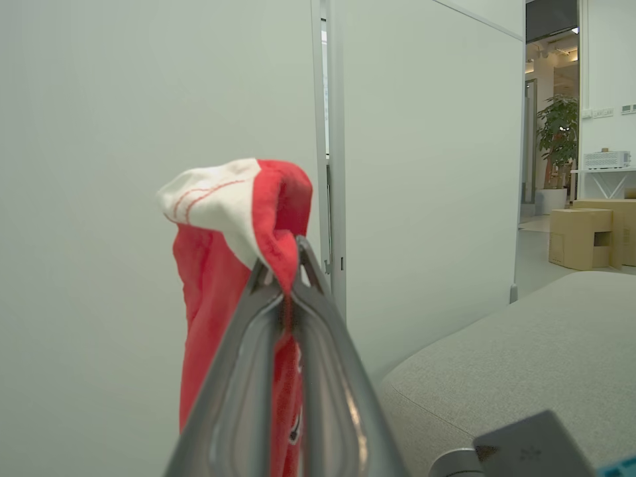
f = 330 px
Depth of the surface at (154,106) from the viewer? Tell me briefly.
Somewhere near 53.2cm.
If I'm looking through this camera, how far away is the surface at (461,103)? Tell me briefly.
Around 110.5cm.
Quick one: how much further out is the surface at (601,150) than the surface at (4,370)? Tell me briefly.
293.1cm more distance.
Measure the straight-line distance from the surface at (601,150) to the surface at (378,172). Tell me briefly.
Roughly 365.1cm in a straight line.
